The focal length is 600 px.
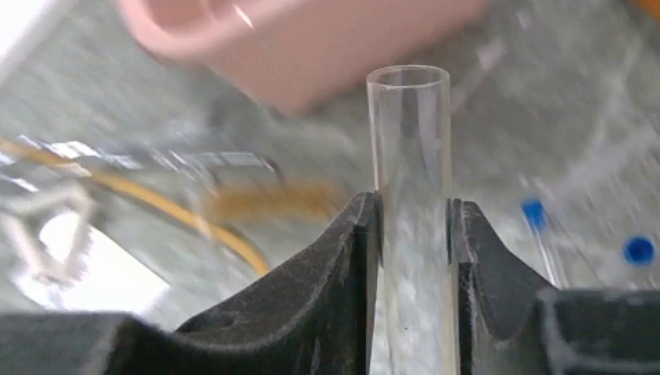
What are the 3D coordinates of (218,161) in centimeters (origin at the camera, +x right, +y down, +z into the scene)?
(-7.4, -1.8, 43.3)

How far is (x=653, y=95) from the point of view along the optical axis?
1.181ft

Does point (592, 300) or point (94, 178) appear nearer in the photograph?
point (592, 300)

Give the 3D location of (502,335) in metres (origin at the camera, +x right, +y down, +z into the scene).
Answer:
(0.019, 0.016, 0.064)

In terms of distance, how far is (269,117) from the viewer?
0.432m

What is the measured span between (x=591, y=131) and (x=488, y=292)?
319 mm

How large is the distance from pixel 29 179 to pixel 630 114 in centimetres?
41.8

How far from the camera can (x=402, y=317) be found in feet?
0.506

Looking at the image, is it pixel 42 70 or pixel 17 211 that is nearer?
pixel 17 211

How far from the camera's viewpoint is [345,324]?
10.9cm

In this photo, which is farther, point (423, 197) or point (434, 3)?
point (434, 3)

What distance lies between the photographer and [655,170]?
0.348m

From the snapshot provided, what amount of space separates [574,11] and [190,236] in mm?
302

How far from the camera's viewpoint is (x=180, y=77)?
1.510ft

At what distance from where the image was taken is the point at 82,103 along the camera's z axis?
477mm

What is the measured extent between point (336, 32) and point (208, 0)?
0.485 ft

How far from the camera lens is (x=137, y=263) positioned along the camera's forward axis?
429 mm
